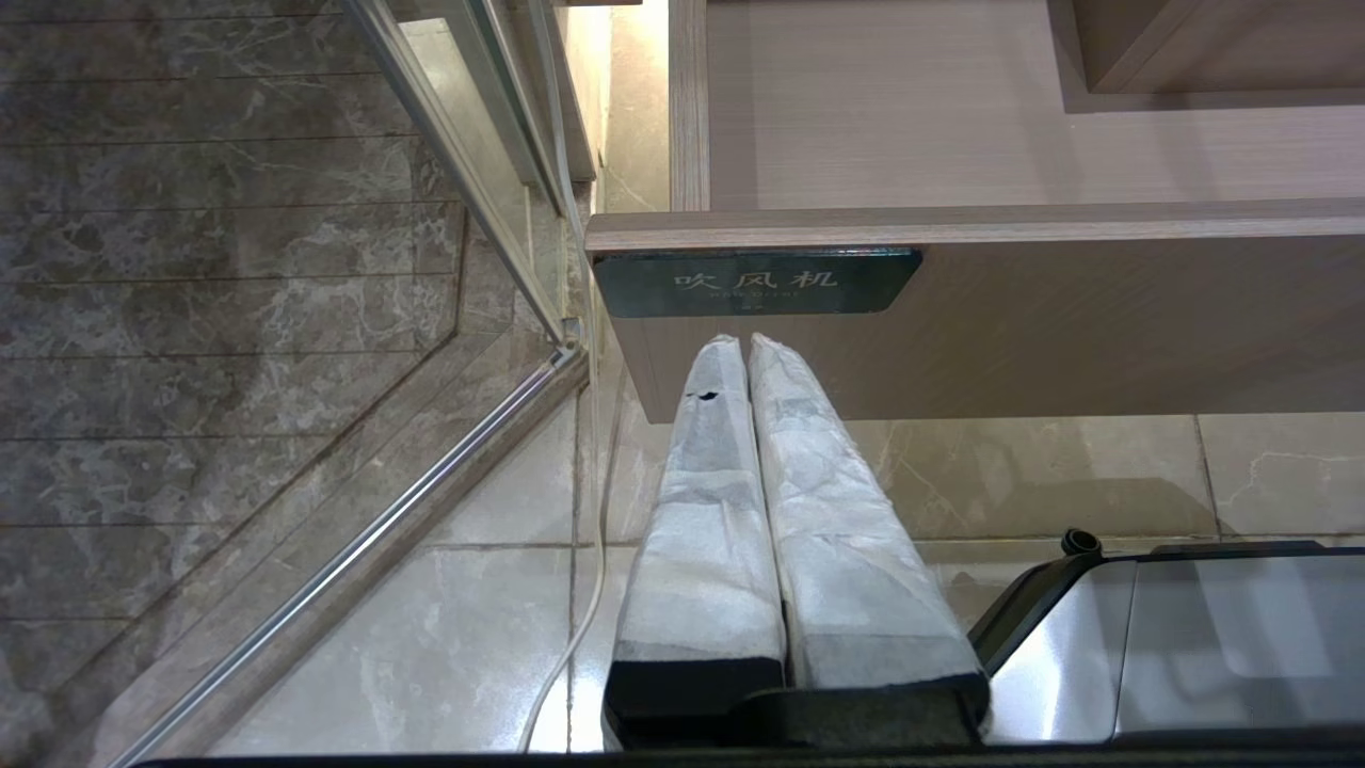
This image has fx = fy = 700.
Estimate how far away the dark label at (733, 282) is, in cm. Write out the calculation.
True span: about 9.8 cm
Opposite edges: (599, 285), (909, 279)
Apparent span = sqrt((909 - 599)^2 + (285 - 279)^2) = 310 px
Depth = focal length * true span / apparent span = 700 * 9.8 / 310 = 22.1 cm
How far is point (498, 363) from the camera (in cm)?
59.5
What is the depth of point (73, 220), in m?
0.646
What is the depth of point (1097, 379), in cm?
31.0
